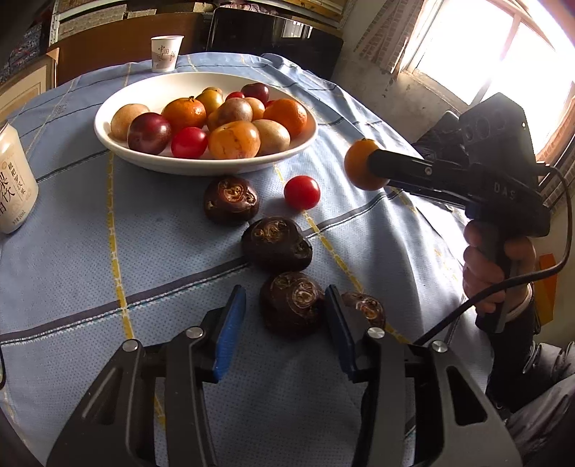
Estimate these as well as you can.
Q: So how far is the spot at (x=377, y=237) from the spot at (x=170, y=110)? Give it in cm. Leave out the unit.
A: 23.2
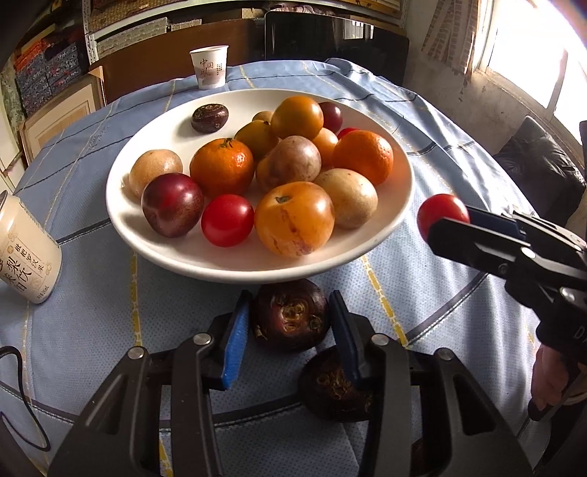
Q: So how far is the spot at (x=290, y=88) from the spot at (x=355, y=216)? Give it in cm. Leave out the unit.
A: 32.9
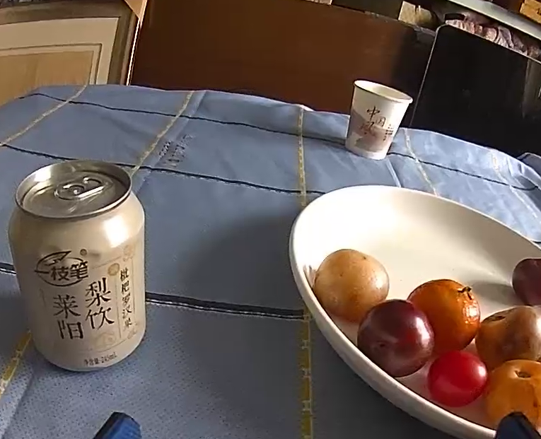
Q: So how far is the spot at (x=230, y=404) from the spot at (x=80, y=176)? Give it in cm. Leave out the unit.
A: 13.1
